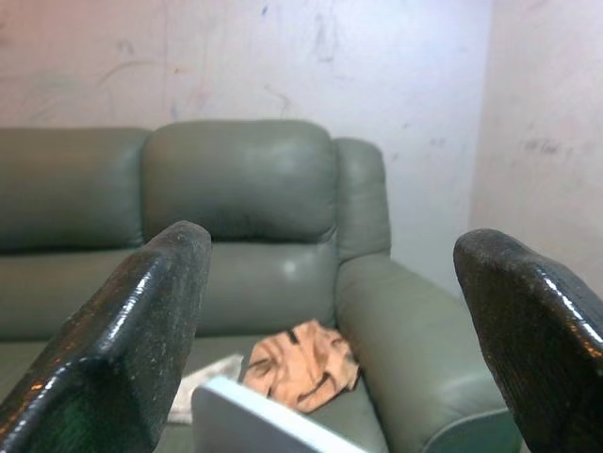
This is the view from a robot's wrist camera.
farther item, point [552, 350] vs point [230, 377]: point [230, 377]
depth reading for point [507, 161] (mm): 1128
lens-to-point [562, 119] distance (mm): 911
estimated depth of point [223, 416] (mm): 437
